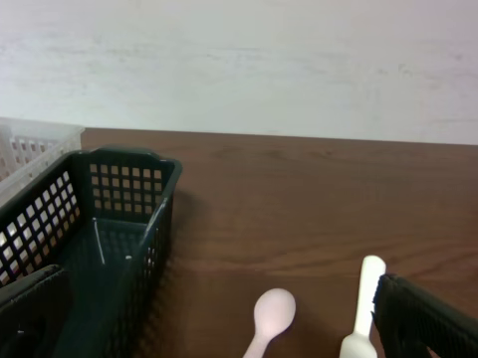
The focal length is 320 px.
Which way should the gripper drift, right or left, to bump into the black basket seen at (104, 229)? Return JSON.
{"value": "left"}
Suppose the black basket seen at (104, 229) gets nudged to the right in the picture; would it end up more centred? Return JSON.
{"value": "yes"}
